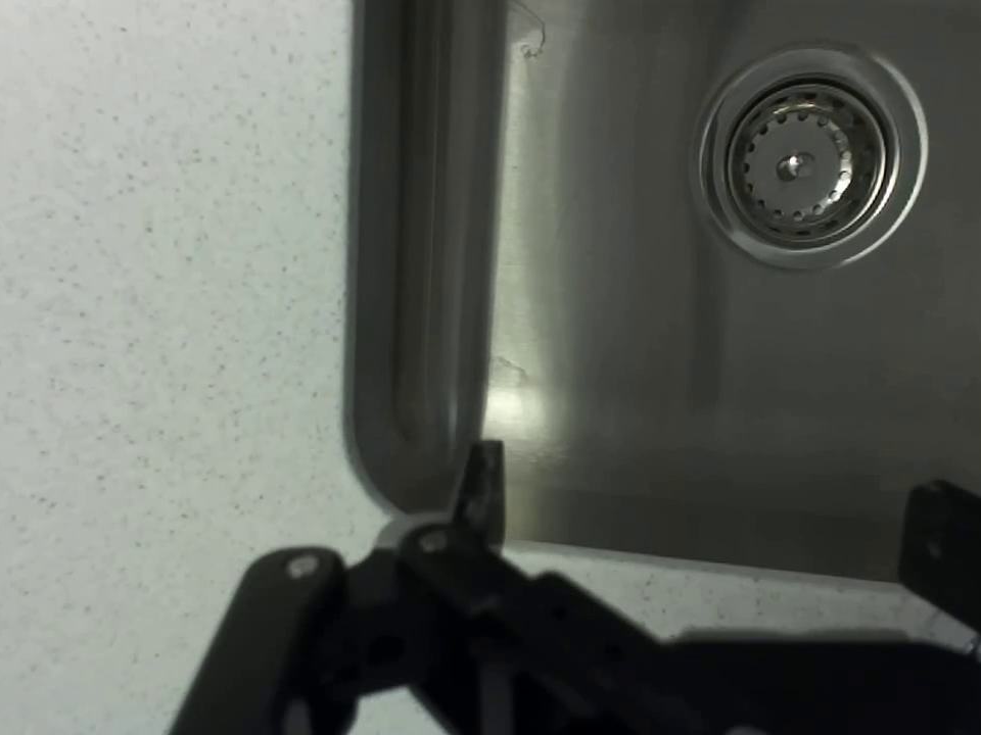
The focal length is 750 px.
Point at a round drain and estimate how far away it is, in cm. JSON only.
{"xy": [814, 126], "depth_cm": 39.5}
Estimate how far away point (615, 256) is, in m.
0.409
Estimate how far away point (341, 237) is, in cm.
26.2
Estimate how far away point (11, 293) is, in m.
0.275
